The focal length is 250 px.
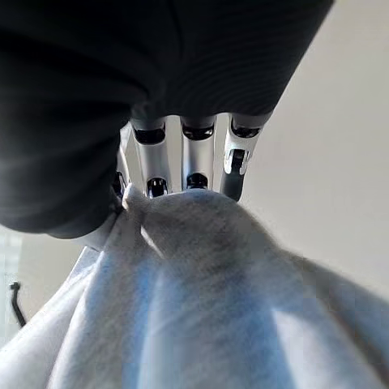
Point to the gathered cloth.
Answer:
(207, 300)

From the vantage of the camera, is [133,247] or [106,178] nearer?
[106,178]

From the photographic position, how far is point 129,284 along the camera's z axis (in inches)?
3.47

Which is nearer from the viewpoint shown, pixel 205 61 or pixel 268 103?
pixel 205 61

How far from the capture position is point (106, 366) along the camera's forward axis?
6.9 cm

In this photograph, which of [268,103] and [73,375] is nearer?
[73,375]

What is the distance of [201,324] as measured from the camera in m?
0.08

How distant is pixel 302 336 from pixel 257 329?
0.046ft

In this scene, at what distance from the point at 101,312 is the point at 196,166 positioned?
9.0 cm

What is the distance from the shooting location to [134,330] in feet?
0.25

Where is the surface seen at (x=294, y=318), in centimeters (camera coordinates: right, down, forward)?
(3.4, 4.3, 8.7)

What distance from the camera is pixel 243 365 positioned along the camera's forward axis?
7.6 centimetres

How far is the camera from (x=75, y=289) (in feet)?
0.28

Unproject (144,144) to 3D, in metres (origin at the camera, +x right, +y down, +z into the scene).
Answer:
(-0.027, -0.027, 0.139)

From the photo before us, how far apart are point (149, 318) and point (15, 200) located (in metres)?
0.05

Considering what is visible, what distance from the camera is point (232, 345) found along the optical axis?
7.9cm

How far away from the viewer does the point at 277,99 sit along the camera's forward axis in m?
0.10

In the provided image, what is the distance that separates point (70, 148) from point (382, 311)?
0.491 ft
